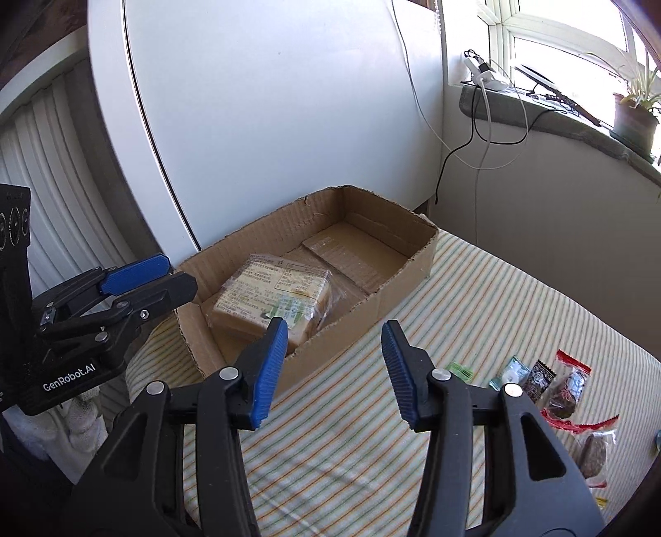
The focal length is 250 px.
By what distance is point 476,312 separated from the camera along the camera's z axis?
0.237 meters

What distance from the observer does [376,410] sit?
18.1cm

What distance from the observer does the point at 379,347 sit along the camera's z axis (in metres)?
0.226

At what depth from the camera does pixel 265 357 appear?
0.279 feet

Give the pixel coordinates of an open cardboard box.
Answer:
(416, 252)

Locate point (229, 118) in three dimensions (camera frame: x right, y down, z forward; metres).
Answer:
(-0.114, -0.158, 0.235)

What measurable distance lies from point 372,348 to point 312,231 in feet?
0.612

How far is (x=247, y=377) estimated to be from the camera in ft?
0.244

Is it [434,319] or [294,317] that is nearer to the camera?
[294,317]

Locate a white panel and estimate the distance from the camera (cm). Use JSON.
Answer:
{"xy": [269, 103], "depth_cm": 25.7}

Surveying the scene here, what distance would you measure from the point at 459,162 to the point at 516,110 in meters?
0.210

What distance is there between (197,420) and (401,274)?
0.631ft

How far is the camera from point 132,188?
0.188 metres

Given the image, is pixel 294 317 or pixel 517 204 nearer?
pixel 294 317

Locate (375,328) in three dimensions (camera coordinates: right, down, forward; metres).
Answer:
(0.043, 0.066, 0.242)

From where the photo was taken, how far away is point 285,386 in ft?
0.626

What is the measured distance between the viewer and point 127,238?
307 millimetres

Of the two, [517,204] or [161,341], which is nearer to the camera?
[161,341]

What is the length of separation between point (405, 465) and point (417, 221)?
241mm
